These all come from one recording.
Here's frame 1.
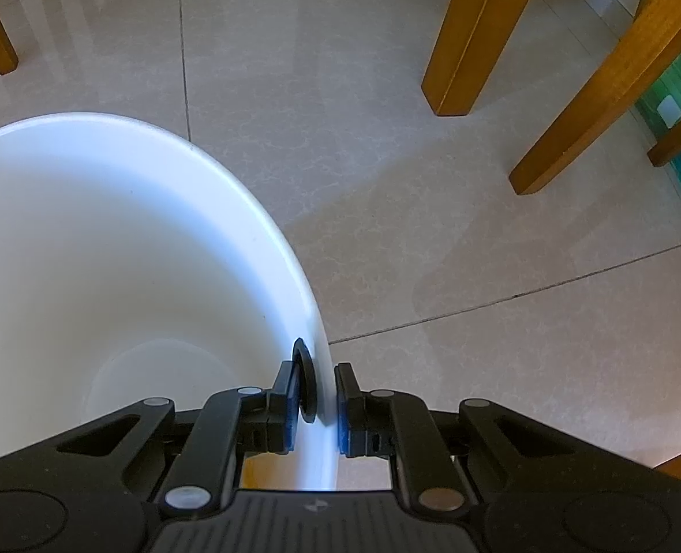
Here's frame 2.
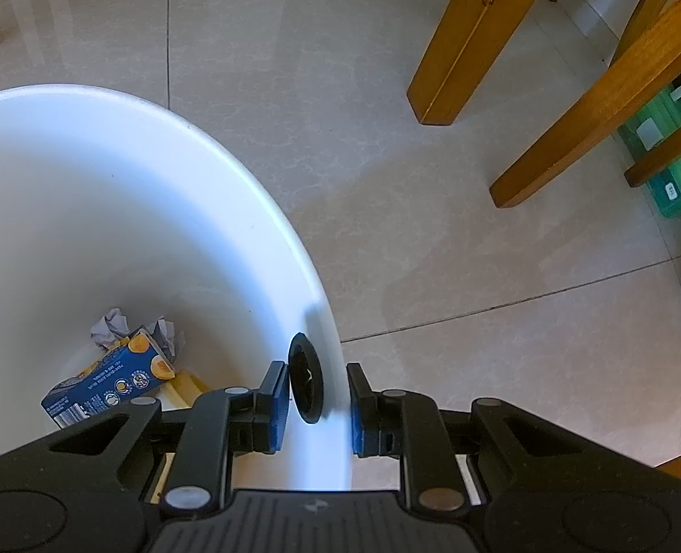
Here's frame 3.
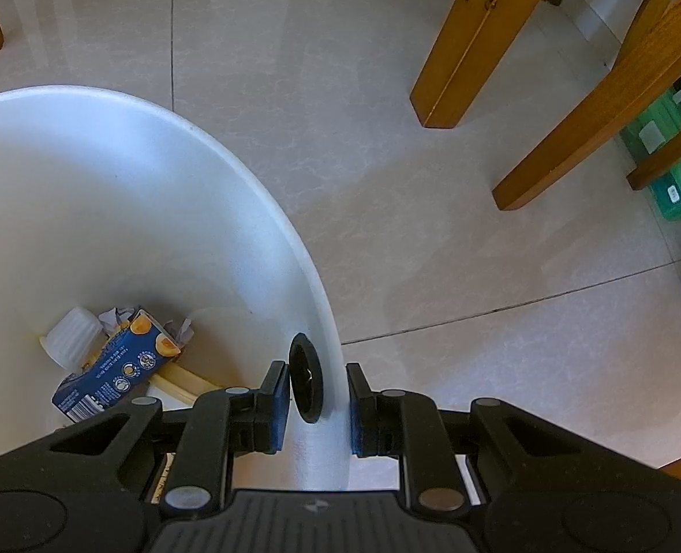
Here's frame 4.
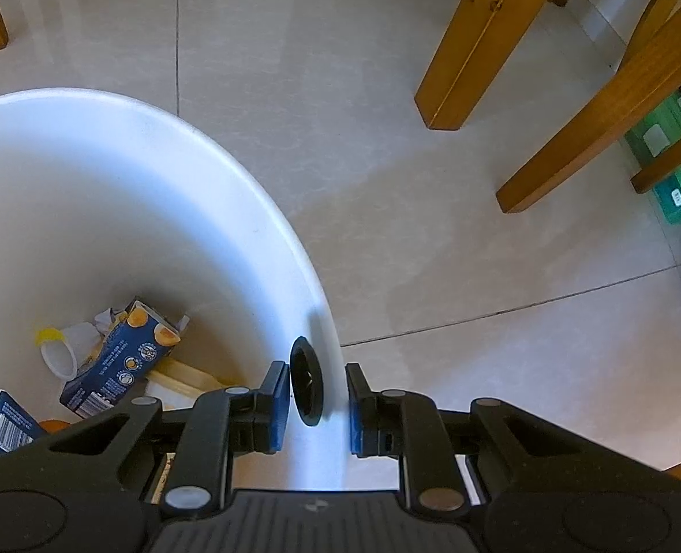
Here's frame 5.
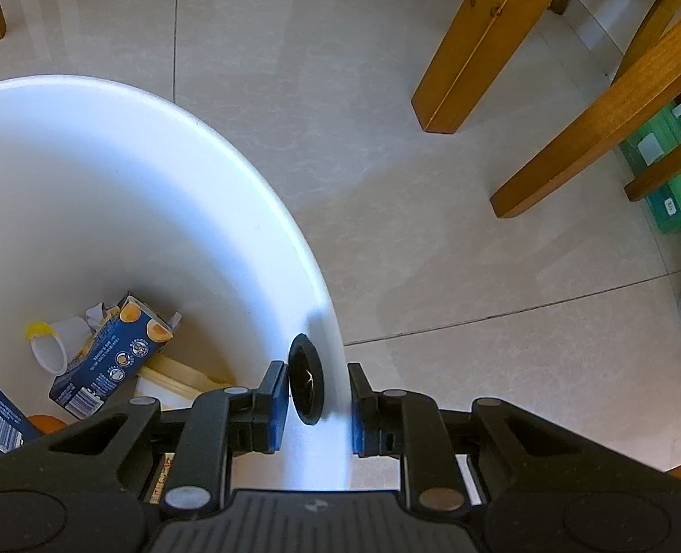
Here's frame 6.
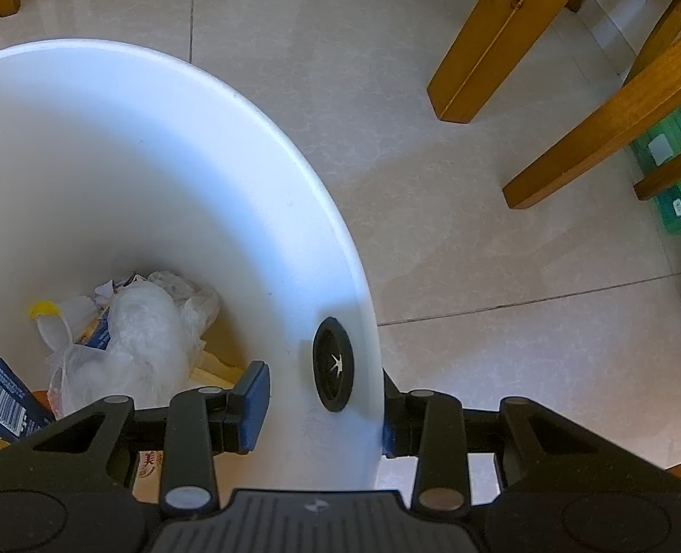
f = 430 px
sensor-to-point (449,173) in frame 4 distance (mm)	517
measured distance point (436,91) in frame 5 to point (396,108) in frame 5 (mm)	71
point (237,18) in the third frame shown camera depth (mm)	544
